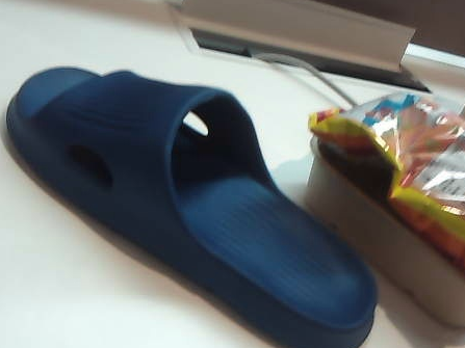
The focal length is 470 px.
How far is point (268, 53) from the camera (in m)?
0.60
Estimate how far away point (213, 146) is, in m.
0.33
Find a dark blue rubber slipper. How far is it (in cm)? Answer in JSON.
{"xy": [195, 196], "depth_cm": 29.1}
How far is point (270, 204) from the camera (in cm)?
30.6
